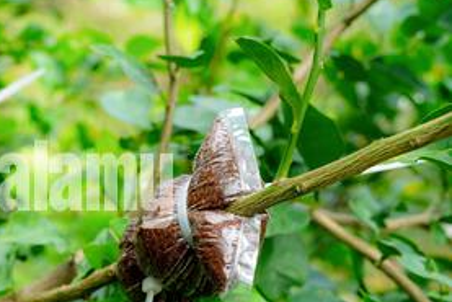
Q1. What's the z-distance of the plant stem at (305,97) from the camera, in cm? A rough figure will do.
A1. 68 cm.

Q2. Estimate the real-world distance between the plant stem at (305,97) and the plastic wrap around root ball at (198,226). Use cm. A rough figure will do.
A2. 9 cm.

Q3. Tell me the distance from the viewpoint to the plastic wrap around root ball at (198,226). Use cm. A rough figure will do.
A3. 66 cm.

Q4. What is the distance between the camera and point (165,221), in cm? A rough figure will do.
A4. 68 cm.

Q5. what depth is point (170,208) at
Use cm. A rough figure will do.
A5. 68 cm.

